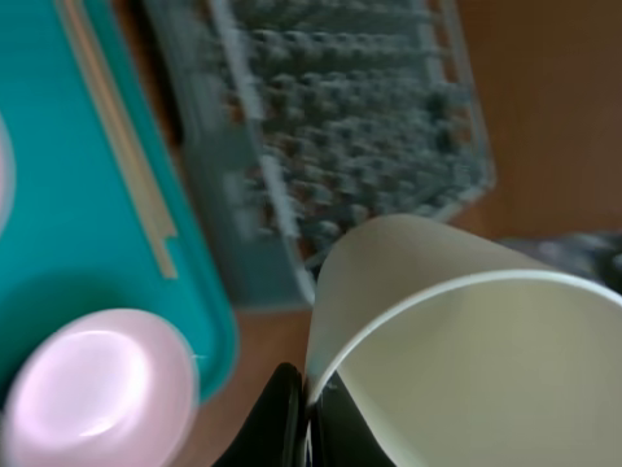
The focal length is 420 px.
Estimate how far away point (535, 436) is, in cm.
11.9
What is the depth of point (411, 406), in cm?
14.2
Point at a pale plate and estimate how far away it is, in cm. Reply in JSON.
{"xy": [101, 406], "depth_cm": 30.5}
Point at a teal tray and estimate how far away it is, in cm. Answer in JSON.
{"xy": [66, 266], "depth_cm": 30.5}
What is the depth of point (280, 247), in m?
0.35
